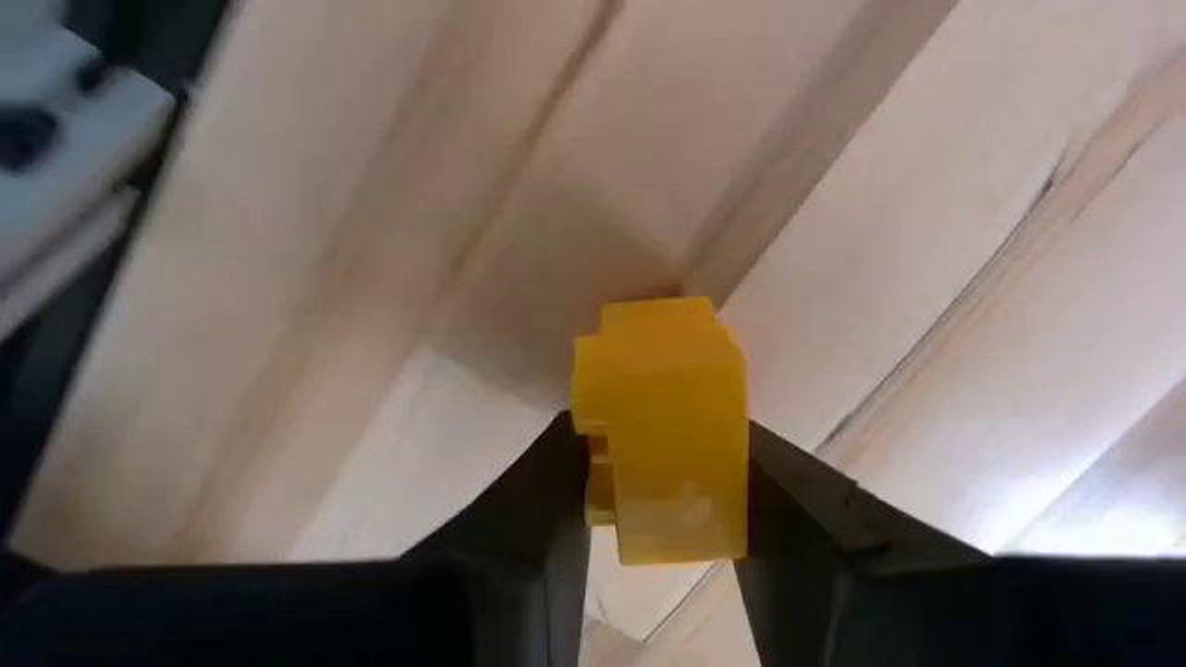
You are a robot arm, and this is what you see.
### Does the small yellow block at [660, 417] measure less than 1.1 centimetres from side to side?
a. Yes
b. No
b. No

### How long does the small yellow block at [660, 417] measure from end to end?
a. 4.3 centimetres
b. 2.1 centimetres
a. 4.3 centimetres

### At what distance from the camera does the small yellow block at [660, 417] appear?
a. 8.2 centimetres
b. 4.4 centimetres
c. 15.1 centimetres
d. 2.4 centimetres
a. 8.2 centimetres

